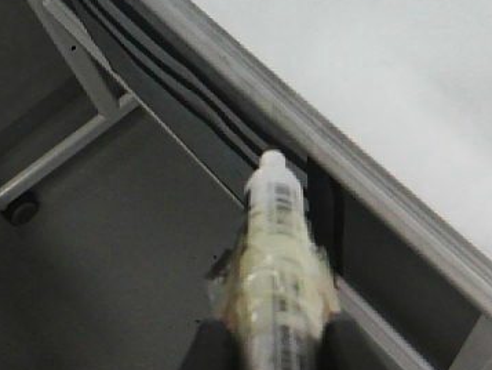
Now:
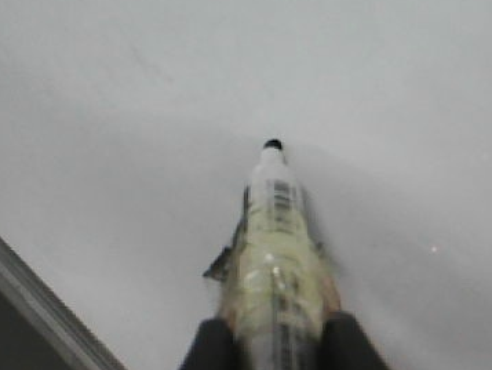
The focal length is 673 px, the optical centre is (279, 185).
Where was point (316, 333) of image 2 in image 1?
on the gripper
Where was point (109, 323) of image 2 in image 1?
[307, 73]
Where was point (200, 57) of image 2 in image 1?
out of view
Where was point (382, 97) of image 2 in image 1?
out of view
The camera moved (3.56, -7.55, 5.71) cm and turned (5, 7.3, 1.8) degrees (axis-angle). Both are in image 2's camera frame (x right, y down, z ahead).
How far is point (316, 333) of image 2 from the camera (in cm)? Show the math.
Same point in image 1: it moves with the camera, so can't triangulate
Estimated depth ≈ 11.7 cm
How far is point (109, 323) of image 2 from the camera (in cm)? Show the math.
Same point in image 1: (307, 73)
Lens distortion: small
With the camera's turn undone = (307, 73) rotated by (-5, -7.3, -1.8) degrees = (219, 133)
Disparity in y = 133 − 323 = -190 px
Pixels from centre = 133 − 185 = -52 px
Depth = (focal length × move down − pixels from centre × move ahead) ÷ disparity = (673 × (-7.55) − (-52) × 5.71) ÷ (-190) = (-5081.15 − (-296.92)) ÷ (-190) = -4784.23 ÷ (-190) = 25.2 cm
